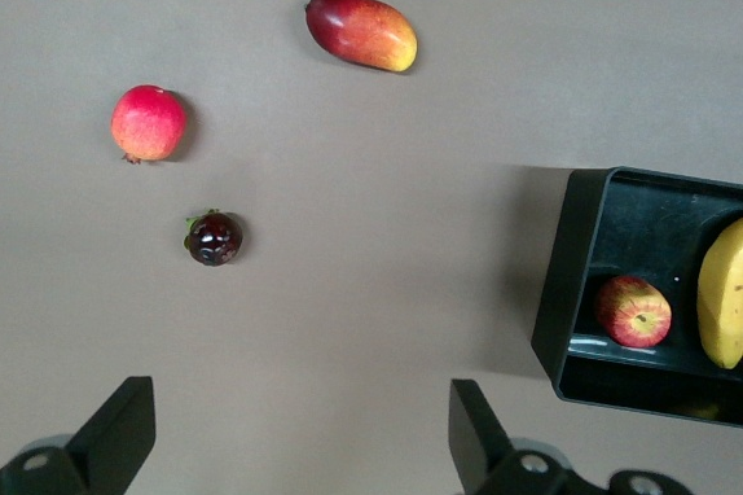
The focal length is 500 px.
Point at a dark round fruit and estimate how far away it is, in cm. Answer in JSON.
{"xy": [214, 239], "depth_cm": 54.8}
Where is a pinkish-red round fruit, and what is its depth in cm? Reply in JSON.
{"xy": [149, 123], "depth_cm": 50.8}
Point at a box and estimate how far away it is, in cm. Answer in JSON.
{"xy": [577, 274], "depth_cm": 49.7}
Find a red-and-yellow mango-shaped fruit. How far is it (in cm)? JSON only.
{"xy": [361, 29], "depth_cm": 49.6}
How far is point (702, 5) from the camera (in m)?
0.53
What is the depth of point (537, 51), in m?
0.55
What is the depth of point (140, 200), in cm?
59.2
